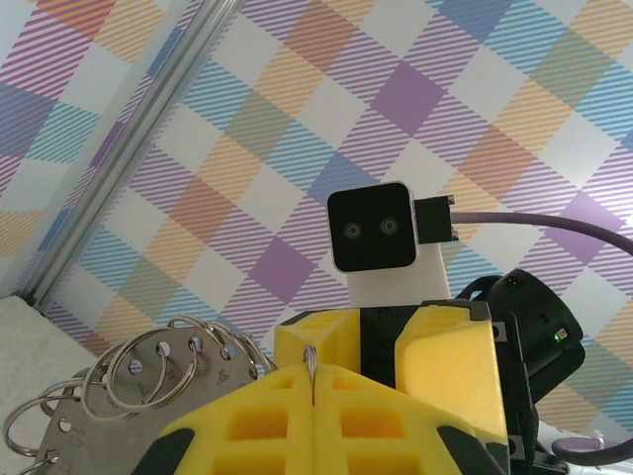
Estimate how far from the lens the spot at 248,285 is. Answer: Maybe 68.3 cm.
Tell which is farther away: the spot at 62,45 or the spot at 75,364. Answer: The spot at 75,364 is further away.
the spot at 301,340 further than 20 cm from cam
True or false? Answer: False
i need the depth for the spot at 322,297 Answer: About 67.2 cm.
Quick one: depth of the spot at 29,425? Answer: Around 48.0 cm.
